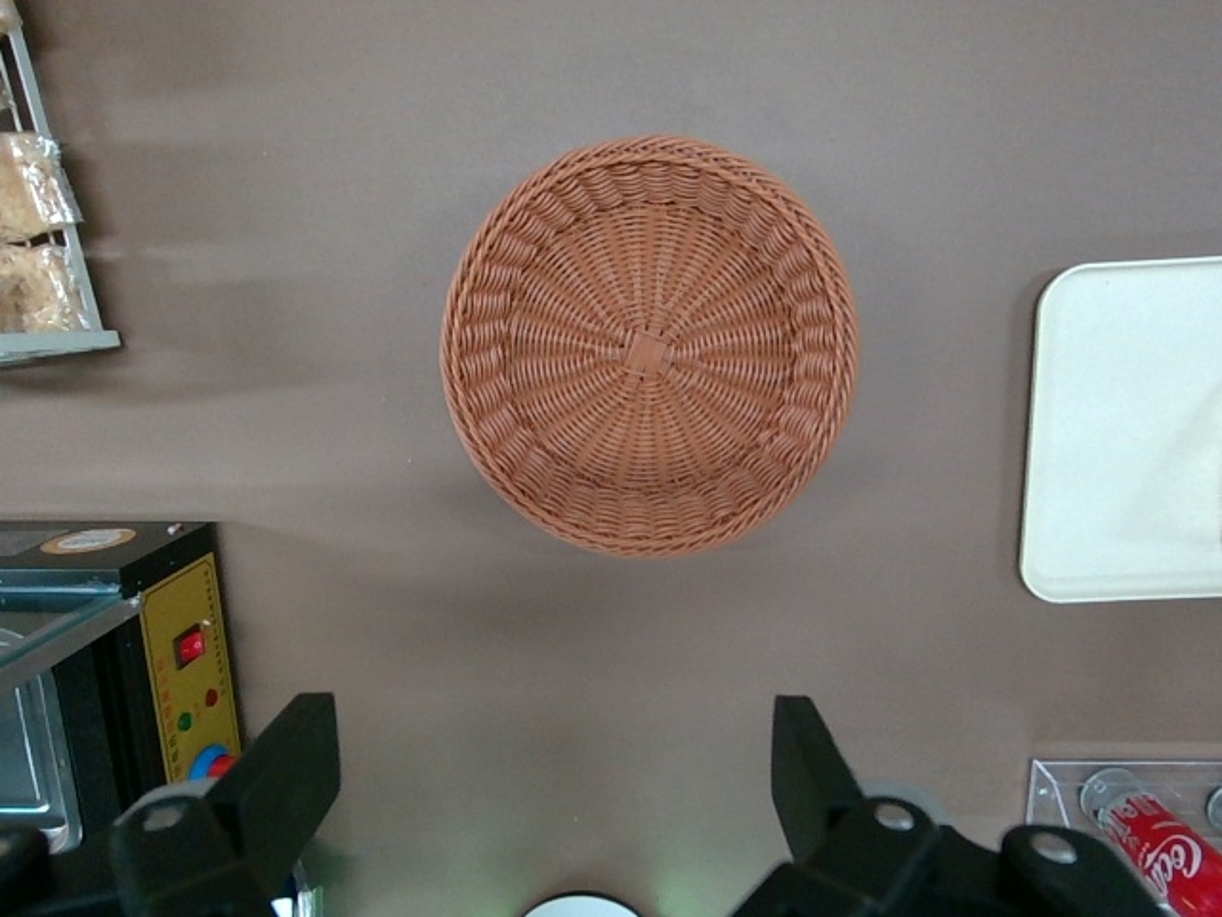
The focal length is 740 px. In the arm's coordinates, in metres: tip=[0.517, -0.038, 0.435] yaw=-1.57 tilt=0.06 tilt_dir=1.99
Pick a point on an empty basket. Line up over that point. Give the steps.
Empty basket: at (650, 344)
Where the gripper would land: (626, 433)
Error right in the image ≈ 0.018 m
Error up in the image ≈ 0.068 m
Image right, in the arm's axes = (cos(yaw), sin(yaw)) = (cos(-1.57), sin(-1.57)) = (0.001, -1.000)
Image up, in the arm's axes = (-sin(yaw), cos(yaw)) = (1.000, 0.001)
Move = error right × image right + error up × image up = 0.018 × (0.001, -1.000) + 0.068 × (1.000, 0.001) = (0.068, -0.018) m
Target = tip + move = (0.517, -0.038) + (0.068, -0.018) = (0.585, -0.056) m
Distance to move = √(0.068² + (-0.018)²) = 0.070 m
Lined up before the move (within 0.02 m)? 0.070 ≥ 0.02, so no
